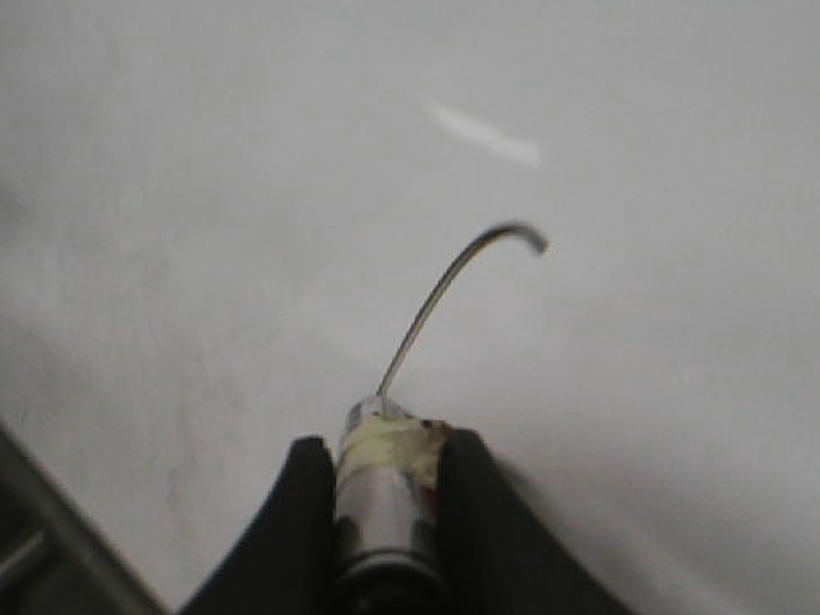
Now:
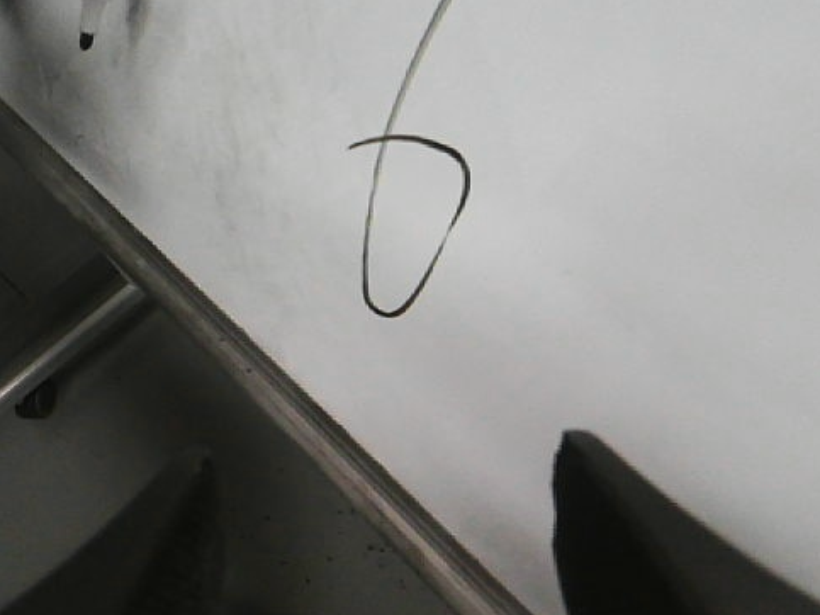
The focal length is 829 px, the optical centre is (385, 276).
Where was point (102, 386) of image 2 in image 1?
[66, 595]
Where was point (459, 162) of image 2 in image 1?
hidden
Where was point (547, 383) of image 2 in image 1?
out of view
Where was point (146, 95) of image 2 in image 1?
[99, 383]
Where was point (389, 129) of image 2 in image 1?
hidden
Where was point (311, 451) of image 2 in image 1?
out of view
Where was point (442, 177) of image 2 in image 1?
hidden
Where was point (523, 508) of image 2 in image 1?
out of view
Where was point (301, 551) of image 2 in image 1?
out of view
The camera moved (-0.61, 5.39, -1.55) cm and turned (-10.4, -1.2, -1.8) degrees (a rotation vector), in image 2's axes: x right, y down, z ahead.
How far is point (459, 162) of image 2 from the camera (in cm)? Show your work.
In image 1: hidden, so can't triangulate
Depth ≈ 24.5 cm
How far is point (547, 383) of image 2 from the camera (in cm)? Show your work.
In image 1: out of view, so can't triangulate
Depth ≈ 23.6 cm
